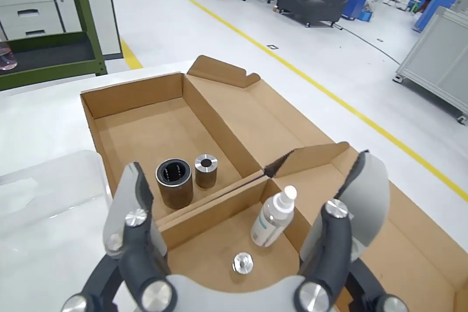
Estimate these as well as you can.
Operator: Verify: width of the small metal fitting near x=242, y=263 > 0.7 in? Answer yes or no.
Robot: yes
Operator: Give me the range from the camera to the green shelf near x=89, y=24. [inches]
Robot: about 30.8 in
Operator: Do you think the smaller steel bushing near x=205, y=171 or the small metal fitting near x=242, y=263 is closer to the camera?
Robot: the small metal fitting
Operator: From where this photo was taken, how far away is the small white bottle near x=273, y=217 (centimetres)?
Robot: about 25.6 cm
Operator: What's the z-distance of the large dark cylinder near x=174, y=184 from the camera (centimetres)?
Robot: about 29.7 cm
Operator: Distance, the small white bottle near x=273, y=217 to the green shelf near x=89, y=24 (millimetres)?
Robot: about 1011 mm
